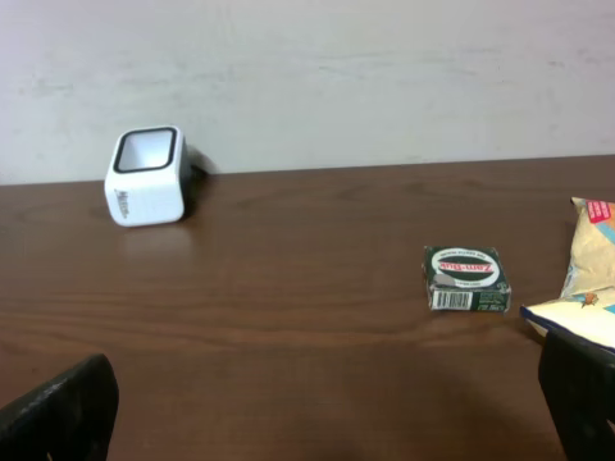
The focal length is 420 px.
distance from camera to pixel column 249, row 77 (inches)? 21.3 in or so.
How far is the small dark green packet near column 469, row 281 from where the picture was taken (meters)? 0.338 m.
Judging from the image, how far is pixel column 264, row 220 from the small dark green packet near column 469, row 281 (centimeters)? I'd say 25.0 cm.
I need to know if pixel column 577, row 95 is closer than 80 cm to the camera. Yes.
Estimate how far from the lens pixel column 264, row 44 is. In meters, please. Roughly 0.516 m.
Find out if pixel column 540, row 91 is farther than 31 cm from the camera Yes.
